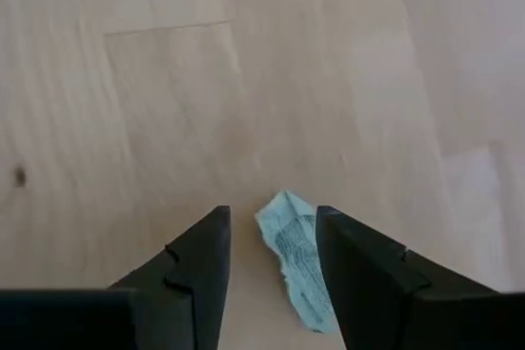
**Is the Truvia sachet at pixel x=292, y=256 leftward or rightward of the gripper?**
right

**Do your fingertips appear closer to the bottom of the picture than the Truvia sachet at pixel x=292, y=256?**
no

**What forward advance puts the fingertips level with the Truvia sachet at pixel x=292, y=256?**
1.5 cm

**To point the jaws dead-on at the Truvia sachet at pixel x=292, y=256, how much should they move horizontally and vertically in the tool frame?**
right: 1.0 cm / down: 2.5 cm

